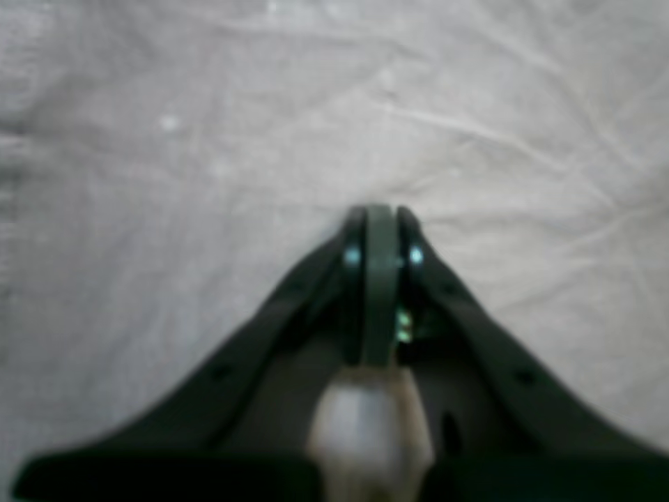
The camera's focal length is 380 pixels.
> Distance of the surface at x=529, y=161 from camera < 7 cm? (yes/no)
No
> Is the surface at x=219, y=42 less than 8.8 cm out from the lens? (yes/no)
No
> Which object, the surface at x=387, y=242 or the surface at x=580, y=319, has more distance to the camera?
The surface at x=580, y=319
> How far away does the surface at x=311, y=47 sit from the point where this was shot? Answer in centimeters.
13.6 cm
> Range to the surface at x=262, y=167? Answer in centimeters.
13.7 cm
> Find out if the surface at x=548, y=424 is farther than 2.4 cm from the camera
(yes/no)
Yes
